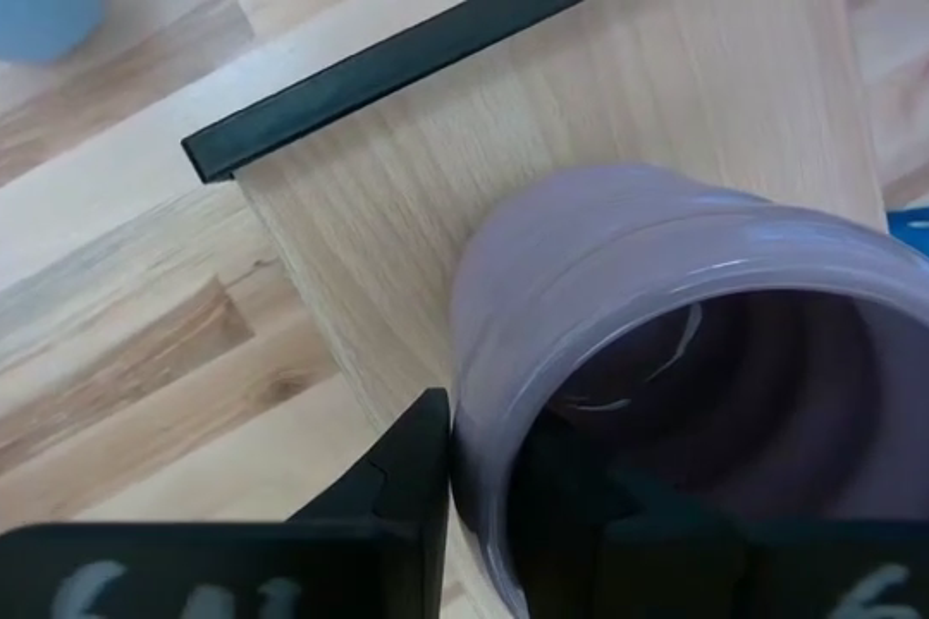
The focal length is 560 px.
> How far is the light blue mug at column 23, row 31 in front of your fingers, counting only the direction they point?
14.7 centimeters ahead.
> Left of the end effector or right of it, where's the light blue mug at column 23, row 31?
Left!
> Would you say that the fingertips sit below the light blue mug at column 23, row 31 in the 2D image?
Yes.
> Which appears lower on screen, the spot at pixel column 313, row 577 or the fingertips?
In the picture, the spot at pixel column 313, row 577 appears lower than the fingertips.
